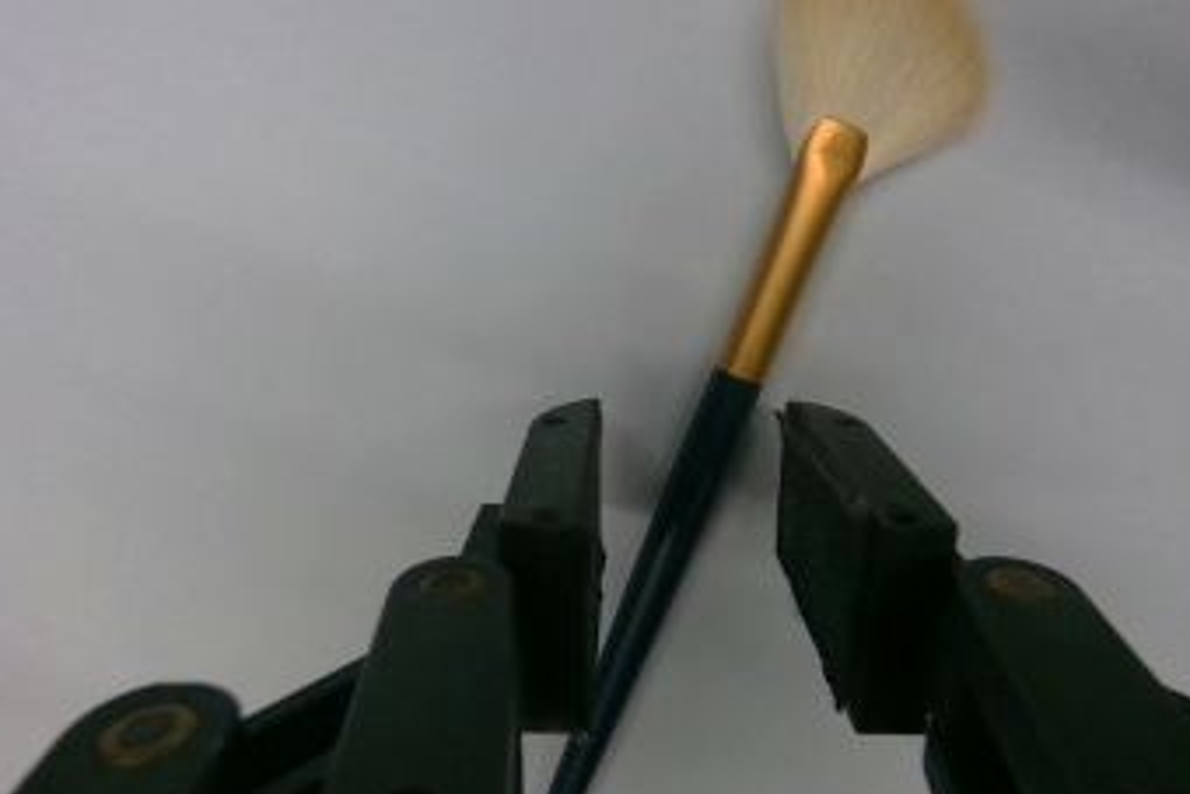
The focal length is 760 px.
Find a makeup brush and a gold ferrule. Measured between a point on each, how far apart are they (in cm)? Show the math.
Makeup brush: at (880, 57), depth ~ 9.6 cm
Gold ferrule: at (827, 162), depth ~ 9.7 cm
Offset in the image plane ~ 1.4 cm
Depth offset = 9.7 - 9.6 = 0.1 cm
Total distance = sqrt(offset in the image plane**2 + depth offset**2) = sqrt(1.4**2 + 0.1**2) = 1.4 cm
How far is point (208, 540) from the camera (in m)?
0.122
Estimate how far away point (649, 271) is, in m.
0.106
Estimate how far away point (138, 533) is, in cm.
12.2
